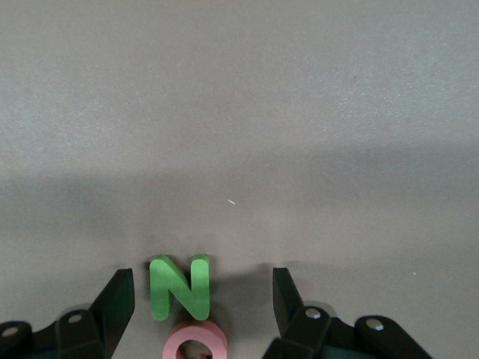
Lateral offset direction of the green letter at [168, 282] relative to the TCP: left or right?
left
